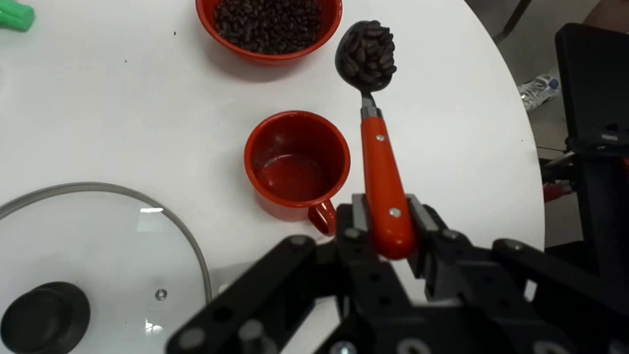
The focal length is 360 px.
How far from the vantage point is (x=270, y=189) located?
14.83 inches

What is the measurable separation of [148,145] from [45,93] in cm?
13.1

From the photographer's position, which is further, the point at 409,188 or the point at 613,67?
the point at 613,67

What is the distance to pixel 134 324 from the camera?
0.322 meters

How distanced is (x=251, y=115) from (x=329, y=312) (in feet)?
0.757

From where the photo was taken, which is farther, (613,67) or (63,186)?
(613,67)

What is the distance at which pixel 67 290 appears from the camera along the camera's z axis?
0.289m

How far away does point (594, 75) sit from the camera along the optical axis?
464 millimetres

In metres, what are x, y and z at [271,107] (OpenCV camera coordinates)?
(-0.050, -0.081, 0.422)

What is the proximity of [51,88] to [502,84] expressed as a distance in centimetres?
54.4

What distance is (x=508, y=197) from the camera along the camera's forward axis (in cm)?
41.2

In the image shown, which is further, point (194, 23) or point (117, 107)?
point (194, 23)

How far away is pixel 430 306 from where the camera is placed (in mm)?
97

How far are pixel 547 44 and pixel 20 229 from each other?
70.16 inches

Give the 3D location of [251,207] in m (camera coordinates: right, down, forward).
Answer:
(-0.066, 0.031, 0.377)

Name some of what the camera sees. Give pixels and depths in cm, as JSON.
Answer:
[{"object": "cup", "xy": [295, 169], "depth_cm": 38.9}, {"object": "bowl", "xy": [268, 57], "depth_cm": 37.2}]

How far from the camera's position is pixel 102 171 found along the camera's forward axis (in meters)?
0.375

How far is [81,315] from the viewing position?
287 millimetres
